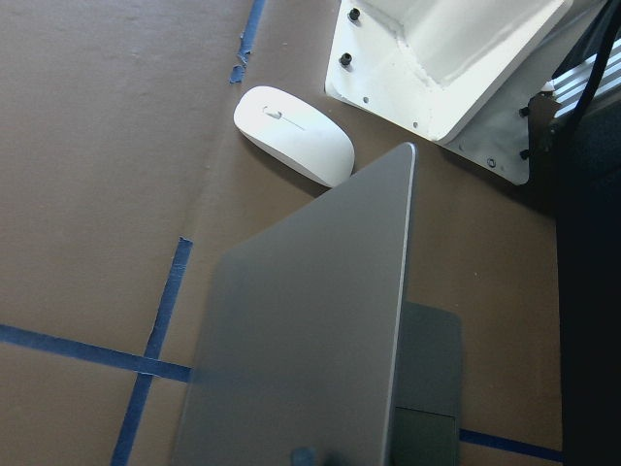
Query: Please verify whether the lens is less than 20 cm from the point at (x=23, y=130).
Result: Nope
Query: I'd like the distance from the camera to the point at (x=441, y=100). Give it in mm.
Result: Maybe 470 mm.
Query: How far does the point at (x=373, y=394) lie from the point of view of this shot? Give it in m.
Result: About 0.144 m.
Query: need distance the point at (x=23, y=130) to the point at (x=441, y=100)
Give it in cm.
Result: Around 37.5 cm.
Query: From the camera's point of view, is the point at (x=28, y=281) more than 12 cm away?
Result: Yep
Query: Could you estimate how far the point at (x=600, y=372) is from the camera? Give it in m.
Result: About 0.443 m from the camera.
